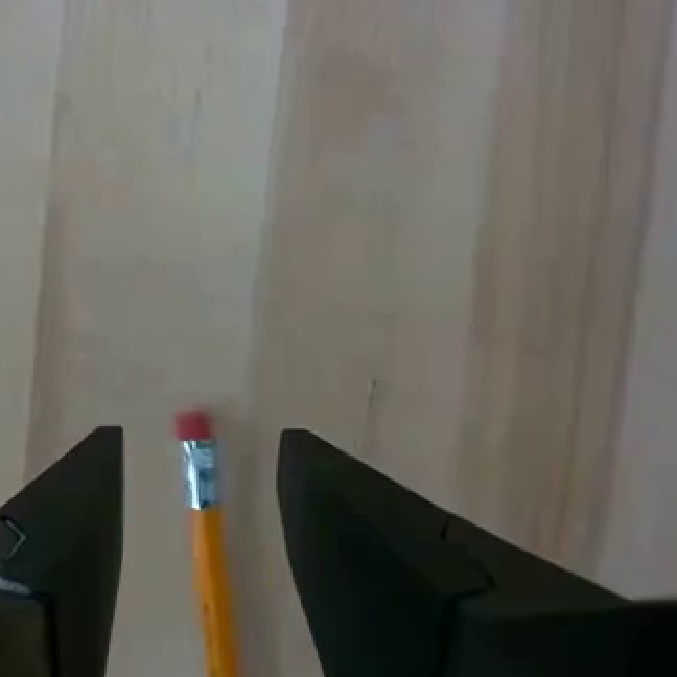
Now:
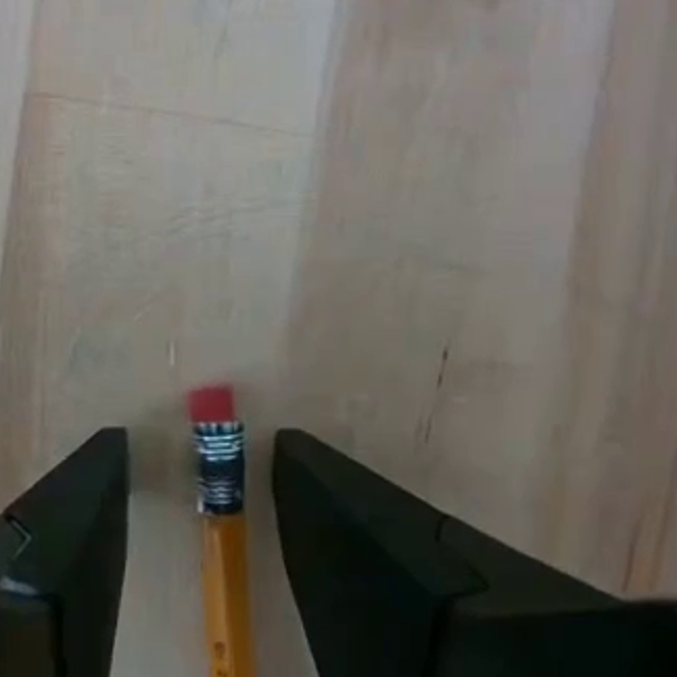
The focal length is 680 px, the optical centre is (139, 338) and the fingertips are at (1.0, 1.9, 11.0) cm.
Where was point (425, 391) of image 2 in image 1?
[360, 408]
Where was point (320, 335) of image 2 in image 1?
[274, 368]
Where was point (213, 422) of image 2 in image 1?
[193, 440]
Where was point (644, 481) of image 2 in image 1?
[544, 474]
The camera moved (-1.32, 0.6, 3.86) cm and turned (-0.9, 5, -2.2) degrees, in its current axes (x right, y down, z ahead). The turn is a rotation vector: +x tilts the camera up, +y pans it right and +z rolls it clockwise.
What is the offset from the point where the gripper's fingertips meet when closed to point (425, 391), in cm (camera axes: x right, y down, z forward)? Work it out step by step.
In image 1: (360, 408)
Lens distortion: small
Corrected for the turn = (360, 408) rotated by (0.9, -5, 2.2) degrees = (293, 403)
Shift in x = 293 − 425 = -132 px
Pixels from centre = 293 − 139 = 154 px
Depth = (focal length × move right − pixels from centre × move ahead) ÷ shift = (680 × (-1.32) − 154 × 3.86) ÷ (-132) = (-897.6 − 594.44) ÷ (-132) = -1492.04 ÷ (-132) = 11.3 cm
Right of the camera = (x − centre x) × depth ÷ focal length = (425 − 139) × 11.3 ÷ 680 = 4.8 cm
Down from the camera = (y − centre y) × depth ÷ focal length = (391 − 338) × 11.3 ÷ 680 = 0.9 cm
From the fingertips = (right, down, depth) − fingertips = (4.8, 0.9, 11.3) − (1.0, 1.9, 11.0) = (3.8, -1.0, 0.3) cm
If I closed now, would that point be between the fingertips? maybe
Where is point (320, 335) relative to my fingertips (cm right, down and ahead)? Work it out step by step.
In image 1: (274, 368)
Lens distortion: small
Corrected for the turn = (274, 368) rotated by (0.9, -5, 2.2) degrees = (212, 361)
Shift in x = 212 − 320 = -108 px
Pixels from centre = 212 − 139 = 73 px
Depth = (focal length × move right − pixels from centre × move ahead) ÷ shift = (680 × (-1.32) − 73 × 3.86) ÷ (-108) = (-897.6 − 281.78) ÷ (-108) = -1179.38 ÷ (-108) = 10.9 cm
Right of the camera = (x − centre x) × depth ÷ focal length = (320 − 139) × 10.9 ÷ 680 = 2.9 cm
Down from the camera = (y − centre y) × depth ÷ focal length = (335 − 338) × 10.9 ÷ 680 = 0.0 cm
From the fingertips = (right, down, depth) − fingertips = (2.9, 0.0, 10.9) − (1.0, 1.9, 11.0) = (1.9, -1.9, -0.1) cm
If I closed now, would that point be between the fingertips? no
